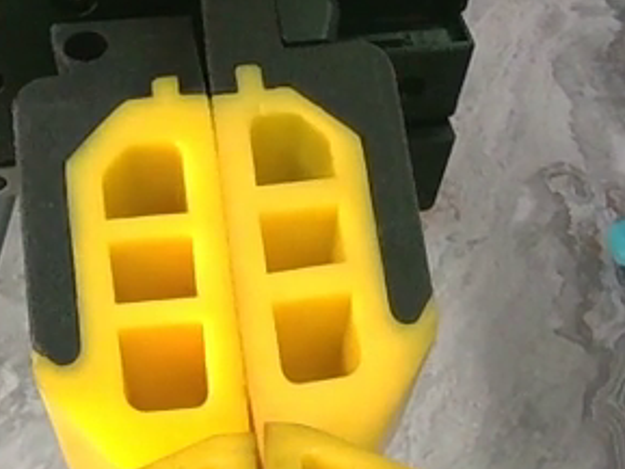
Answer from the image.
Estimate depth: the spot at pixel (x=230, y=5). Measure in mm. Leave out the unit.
117
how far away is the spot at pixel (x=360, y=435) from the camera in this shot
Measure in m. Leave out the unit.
0.104
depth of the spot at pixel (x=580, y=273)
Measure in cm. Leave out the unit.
38.5
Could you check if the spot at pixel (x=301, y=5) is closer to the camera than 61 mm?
No.
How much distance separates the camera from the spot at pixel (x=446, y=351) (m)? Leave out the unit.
0.362
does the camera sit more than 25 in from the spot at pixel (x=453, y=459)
No.
